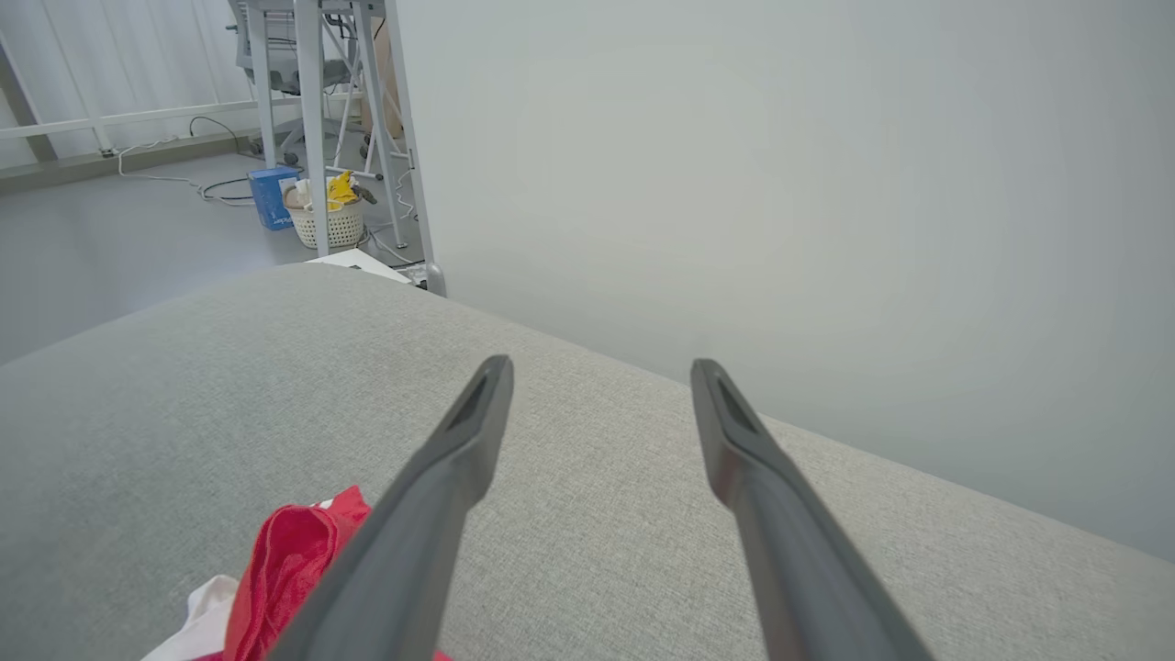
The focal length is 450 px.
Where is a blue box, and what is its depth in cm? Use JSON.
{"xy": [275, 180], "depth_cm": 165.7}
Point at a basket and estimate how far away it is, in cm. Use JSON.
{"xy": [344, 218], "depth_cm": 148.6}
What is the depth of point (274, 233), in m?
1.751
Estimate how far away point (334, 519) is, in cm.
21.8
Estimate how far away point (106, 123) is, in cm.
225.4
